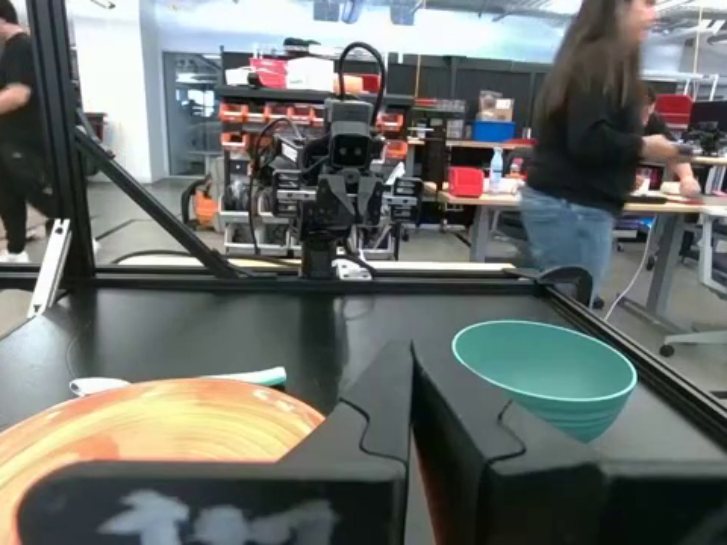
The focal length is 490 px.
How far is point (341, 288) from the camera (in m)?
0.73
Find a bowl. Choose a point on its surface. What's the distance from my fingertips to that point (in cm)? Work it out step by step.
Where the fingertips would meet: at (407, 355), depth ≈ 10.9 cm
Bowl: at (567, 377), depth ≈ 46.5 cm
Forward = object depth - fingertip depth = 46.5 - 10.9 = 35.6 cm
Right of the fingertips ≈ 18.8 cm
Down from the fingertips ≈ 8.2 cm
Straight-line distance = √(forward² + right² + down²) = √(35.6² + 18.8² + 8.2²) = 41.1 cm
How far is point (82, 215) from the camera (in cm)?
67.2
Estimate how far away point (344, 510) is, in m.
0.03
